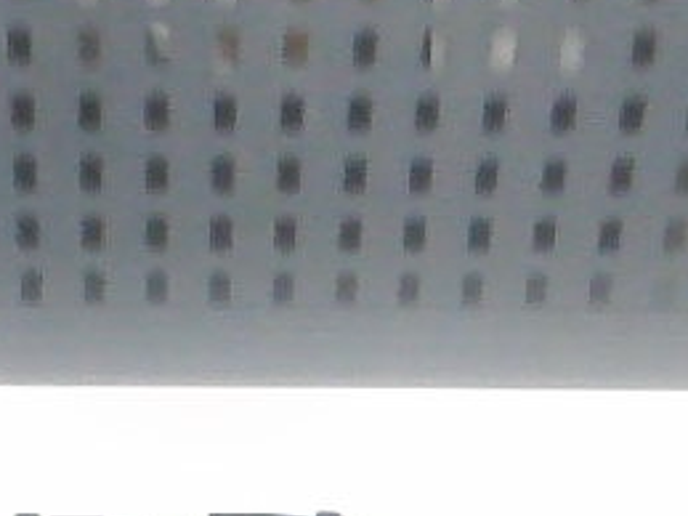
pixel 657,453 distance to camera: 35.3 cm
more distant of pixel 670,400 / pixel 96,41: pixel 670,400
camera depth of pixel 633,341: 34.7 cm
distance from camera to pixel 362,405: 34.5 cm
